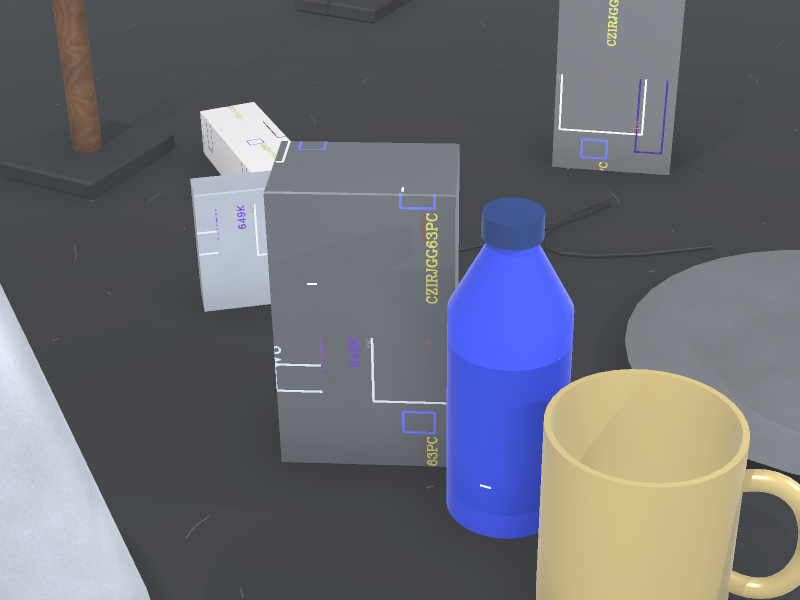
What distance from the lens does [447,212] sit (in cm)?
70.2

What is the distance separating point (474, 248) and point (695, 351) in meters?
0.20

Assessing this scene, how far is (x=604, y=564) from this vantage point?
62.3 centimetres

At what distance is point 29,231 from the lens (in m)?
1.03

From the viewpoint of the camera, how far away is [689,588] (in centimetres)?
62.8

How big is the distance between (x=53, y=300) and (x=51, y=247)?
0.254 feet

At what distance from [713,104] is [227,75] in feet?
1.44

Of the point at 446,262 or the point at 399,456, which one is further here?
the point at 399,456

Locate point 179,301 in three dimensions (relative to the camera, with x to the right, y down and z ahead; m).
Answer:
(-0.147, 0.001, 0.943)

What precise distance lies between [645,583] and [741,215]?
0.48m

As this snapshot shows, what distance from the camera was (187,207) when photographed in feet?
3.49

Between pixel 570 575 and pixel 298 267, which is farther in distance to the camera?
pixel 298 267

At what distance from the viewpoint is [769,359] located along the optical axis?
865 millimetres

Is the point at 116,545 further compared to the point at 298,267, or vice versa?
the point at 298,267

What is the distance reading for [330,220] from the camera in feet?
2.32

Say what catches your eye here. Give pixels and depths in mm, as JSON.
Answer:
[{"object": "mug", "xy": [648, 521], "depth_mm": 605}, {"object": "bottle", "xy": [504, 372], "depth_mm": 677}]

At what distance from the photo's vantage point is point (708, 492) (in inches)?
23.75

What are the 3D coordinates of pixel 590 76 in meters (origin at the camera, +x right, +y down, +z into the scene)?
(0.145, -0.170, 1.073)
